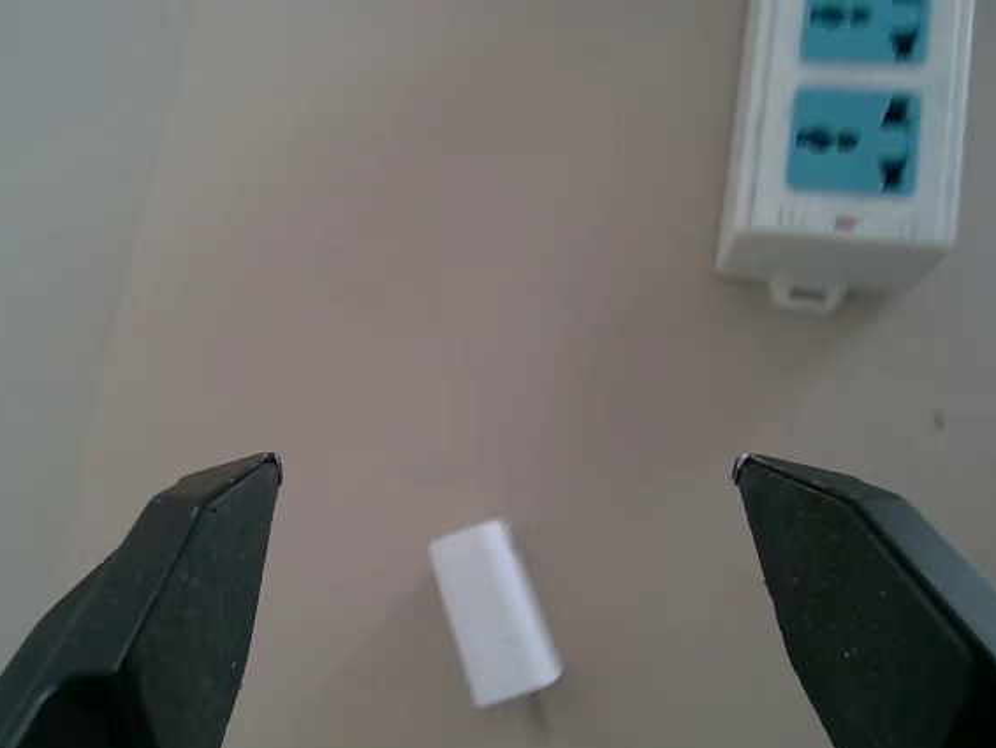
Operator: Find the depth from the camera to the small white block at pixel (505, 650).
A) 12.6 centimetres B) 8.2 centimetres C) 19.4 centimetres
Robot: C)
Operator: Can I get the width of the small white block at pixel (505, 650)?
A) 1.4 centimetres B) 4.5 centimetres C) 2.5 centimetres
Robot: C)
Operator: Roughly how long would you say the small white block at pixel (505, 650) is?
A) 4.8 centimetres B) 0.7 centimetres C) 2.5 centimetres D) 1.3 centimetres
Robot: A)
